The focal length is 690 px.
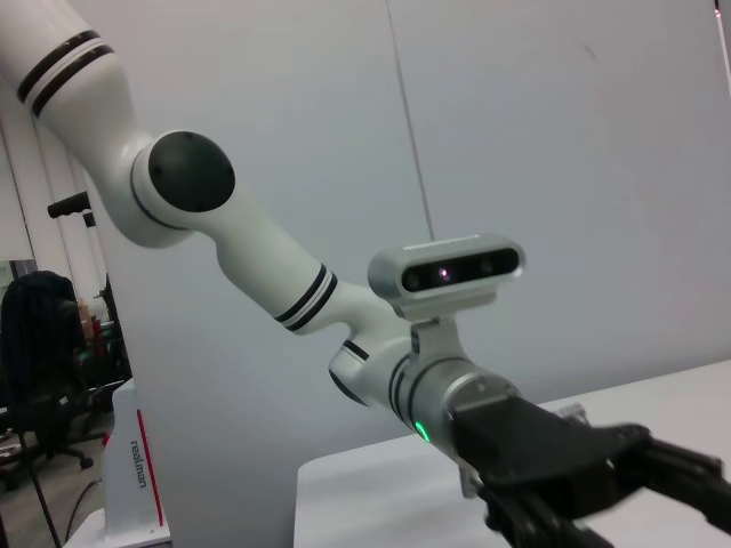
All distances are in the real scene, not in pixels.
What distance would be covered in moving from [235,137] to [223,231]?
1.127 ft

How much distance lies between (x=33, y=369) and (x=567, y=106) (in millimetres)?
3604

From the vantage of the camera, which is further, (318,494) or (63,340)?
(63,340)

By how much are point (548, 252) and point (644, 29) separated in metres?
0.306

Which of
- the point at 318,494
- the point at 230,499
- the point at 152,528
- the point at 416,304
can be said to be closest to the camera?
the point at 416,304

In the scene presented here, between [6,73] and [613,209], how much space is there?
0.709 m

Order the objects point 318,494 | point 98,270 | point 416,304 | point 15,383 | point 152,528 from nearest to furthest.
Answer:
point 416,304
point 318,494
point 152,528
point 15,383
point 98,270

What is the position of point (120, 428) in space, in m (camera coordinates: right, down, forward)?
(-0.729, 0.442, 2.013)

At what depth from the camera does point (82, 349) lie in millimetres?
4103

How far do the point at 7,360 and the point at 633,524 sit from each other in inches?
148.60

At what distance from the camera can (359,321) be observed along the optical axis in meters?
0.582

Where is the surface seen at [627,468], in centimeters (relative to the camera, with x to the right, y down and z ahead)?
(13.2, 10.0, 36.1)

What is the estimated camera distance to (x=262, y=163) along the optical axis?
0.839m

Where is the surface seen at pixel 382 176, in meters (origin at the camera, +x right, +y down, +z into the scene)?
(0.011, -0.124, 0.859)

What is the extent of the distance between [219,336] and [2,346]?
3324 mm

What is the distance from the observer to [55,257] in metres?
6.309

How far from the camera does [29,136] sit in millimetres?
6214

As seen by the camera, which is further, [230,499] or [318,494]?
[230,499]

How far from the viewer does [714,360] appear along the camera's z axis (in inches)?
36.56

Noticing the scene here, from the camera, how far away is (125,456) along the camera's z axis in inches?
79.46

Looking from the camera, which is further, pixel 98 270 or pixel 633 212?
pixel 98 270

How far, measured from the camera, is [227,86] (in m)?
0.827

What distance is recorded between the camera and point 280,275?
542mm
